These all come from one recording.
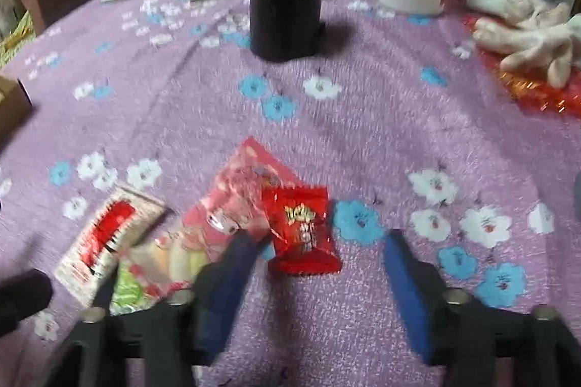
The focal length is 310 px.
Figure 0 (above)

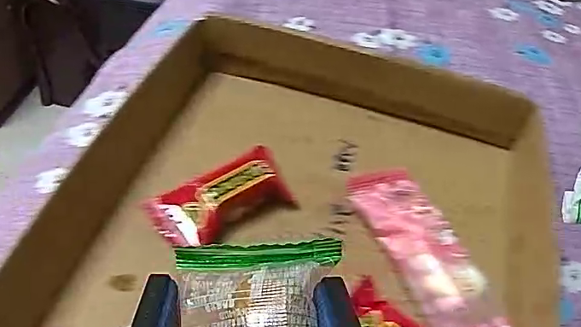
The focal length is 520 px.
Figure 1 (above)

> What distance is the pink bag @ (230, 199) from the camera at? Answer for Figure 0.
roughly 13.8 centimetres
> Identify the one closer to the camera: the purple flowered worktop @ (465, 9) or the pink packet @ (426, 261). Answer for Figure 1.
the pink packet
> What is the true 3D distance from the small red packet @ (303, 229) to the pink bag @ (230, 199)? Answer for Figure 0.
roughly 3.7 centimetres
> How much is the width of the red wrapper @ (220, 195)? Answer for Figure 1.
roughly 2.8 centimetres
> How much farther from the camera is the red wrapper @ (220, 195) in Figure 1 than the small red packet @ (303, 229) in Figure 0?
9.8 centimetres
